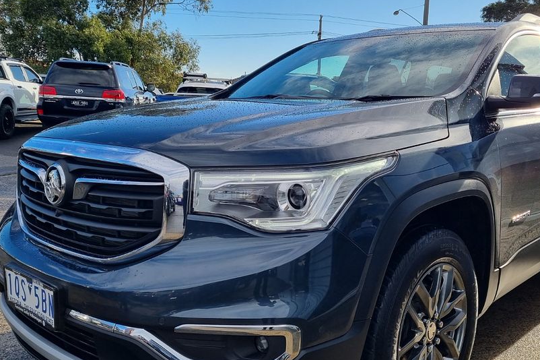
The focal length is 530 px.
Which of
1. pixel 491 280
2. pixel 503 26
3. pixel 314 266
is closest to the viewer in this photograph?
pixel 314 266

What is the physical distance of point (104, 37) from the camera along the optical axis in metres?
29.6

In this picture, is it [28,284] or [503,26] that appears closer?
[28,284]

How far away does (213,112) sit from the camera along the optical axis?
2209mm

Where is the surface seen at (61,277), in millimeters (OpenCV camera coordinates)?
(-697, 326, 1795)

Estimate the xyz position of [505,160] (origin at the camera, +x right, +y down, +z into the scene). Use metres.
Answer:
(1.08, -0.09, 2.36)

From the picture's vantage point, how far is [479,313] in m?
2.44

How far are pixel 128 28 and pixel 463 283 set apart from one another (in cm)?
3316

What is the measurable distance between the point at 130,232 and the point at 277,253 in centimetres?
52

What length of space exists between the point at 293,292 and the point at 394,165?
0.59 metres

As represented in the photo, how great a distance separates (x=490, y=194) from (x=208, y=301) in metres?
1.37

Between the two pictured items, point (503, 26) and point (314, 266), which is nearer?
point (314, 266)

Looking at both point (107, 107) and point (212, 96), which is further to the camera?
point (107, 107)

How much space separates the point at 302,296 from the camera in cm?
153

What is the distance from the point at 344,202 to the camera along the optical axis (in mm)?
1629

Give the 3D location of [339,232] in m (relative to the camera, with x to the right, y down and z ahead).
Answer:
(0.21, 0.16, 1.59)

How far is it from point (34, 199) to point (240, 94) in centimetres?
139

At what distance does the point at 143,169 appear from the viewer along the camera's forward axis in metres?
1.70

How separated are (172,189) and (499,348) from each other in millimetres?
2223

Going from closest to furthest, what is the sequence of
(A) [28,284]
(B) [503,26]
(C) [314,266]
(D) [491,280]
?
(C) [314,266] < (A) [28,284] < (D) [491,280] < (B) [503,26]

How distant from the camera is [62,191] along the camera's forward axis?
191 centimetres

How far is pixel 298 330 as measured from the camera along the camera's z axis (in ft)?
4.98

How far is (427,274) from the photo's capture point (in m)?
1.98
